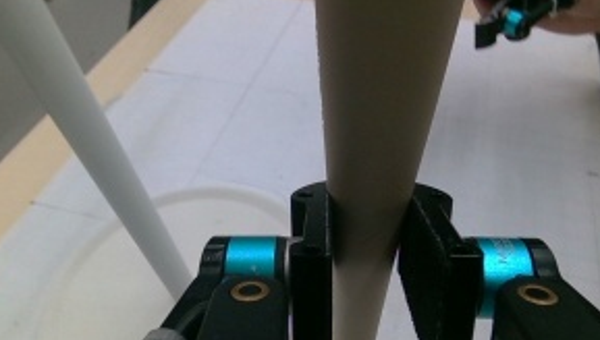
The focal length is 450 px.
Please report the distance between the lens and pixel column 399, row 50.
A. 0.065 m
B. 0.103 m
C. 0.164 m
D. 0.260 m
A. 0.065 m

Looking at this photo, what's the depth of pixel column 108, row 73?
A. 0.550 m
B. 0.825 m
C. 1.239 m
A. 0.550 m

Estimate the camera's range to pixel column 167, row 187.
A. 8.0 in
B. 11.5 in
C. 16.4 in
C. 16.4 in

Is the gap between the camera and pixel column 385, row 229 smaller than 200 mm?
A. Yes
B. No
A. Yes

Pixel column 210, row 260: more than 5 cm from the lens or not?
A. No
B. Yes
B. Yes

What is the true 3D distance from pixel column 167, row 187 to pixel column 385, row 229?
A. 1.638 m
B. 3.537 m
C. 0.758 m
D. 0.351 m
D. 0.351 m

